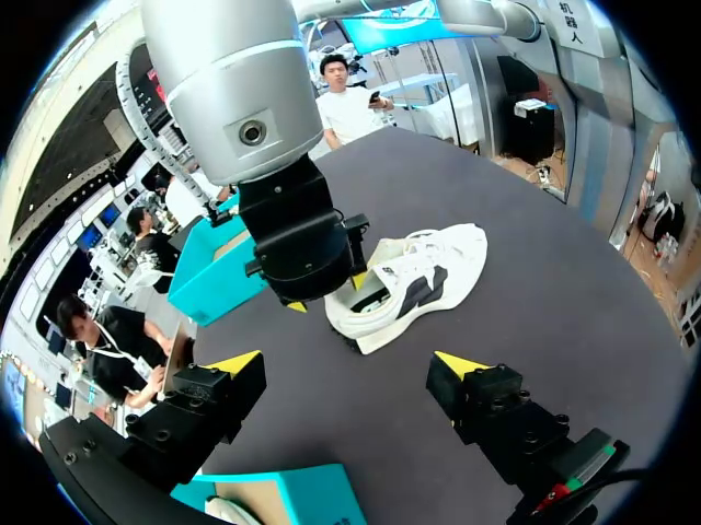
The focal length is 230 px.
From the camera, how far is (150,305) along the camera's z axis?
109.68 inches

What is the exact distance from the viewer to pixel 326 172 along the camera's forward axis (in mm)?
836

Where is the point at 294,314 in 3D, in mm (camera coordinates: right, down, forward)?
(-109, 94, 452)

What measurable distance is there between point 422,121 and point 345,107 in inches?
46.64

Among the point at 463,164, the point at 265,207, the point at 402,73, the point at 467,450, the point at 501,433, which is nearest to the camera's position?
the point at 501,433

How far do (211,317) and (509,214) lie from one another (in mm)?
753

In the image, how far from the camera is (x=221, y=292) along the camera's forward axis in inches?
19.32

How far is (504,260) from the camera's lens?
34.3cm

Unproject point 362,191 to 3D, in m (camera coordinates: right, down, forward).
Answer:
(0.040, -0.220, 0.647)

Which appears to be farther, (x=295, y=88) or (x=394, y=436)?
(x=394, y=436)

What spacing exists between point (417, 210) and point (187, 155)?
6542mm

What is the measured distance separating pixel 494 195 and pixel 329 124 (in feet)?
4.57

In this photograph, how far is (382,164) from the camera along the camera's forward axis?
0.71 m

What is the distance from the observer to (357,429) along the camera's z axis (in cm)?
27.1

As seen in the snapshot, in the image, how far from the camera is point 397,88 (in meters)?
1.66

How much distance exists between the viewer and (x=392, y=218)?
0.52 metres

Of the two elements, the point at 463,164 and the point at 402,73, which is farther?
the point at 402,73

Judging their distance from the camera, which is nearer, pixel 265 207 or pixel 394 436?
pixel 265 207

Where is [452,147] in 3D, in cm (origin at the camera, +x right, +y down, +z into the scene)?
(34.8, -40.3, 64.0)

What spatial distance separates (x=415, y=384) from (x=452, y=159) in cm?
62.3

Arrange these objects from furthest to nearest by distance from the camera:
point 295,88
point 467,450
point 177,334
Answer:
point 177,334 → point 467,450 → point 295,88

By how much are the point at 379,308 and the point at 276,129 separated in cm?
23.8

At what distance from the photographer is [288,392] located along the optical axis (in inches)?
13.59
